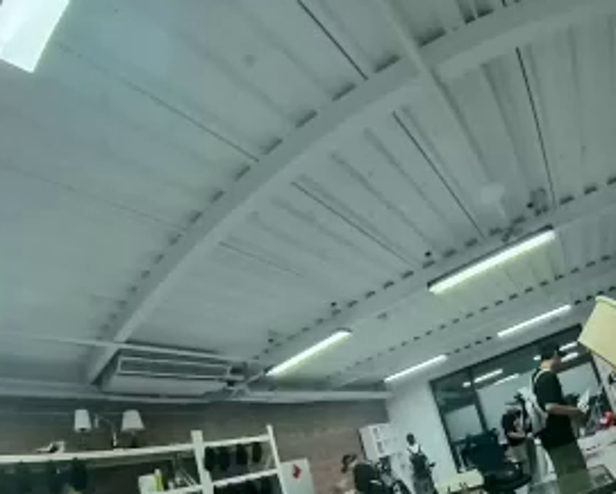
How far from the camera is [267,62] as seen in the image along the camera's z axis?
1725 millimetres

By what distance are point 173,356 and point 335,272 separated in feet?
6.734

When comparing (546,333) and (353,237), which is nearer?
(353,237)

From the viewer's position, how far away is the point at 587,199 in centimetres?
252.6

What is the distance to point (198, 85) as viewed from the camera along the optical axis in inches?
69.93

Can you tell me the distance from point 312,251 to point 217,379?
88.87 inches

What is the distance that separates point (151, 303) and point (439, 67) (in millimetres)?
2531

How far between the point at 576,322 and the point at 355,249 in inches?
139.54

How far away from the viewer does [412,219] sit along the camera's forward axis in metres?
2.802

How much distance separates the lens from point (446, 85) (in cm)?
181.4

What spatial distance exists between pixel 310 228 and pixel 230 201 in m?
0.713

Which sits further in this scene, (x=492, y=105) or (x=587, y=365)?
(x=587, y=365)

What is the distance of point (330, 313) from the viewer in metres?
4.038

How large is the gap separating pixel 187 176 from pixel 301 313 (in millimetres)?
2124

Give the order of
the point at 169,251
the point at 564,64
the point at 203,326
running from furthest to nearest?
the point at 203,326 → the point at 169,251 → the point at 564,64

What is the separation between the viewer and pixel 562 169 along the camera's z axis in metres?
2.310

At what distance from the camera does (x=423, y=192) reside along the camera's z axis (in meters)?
2.538

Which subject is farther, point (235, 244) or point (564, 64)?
point (235, 244)

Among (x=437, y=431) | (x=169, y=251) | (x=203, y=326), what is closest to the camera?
(x=169, y=251)

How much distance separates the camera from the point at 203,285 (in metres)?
3.196

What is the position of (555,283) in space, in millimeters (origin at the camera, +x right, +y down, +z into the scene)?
(3315, 326, 3912)

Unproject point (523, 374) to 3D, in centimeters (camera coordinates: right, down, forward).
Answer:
(294.8, 170.8, 392.6)

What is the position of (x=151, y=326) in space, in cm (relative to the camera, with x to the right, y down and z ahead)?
(-158.8, 69.9, 359.1)
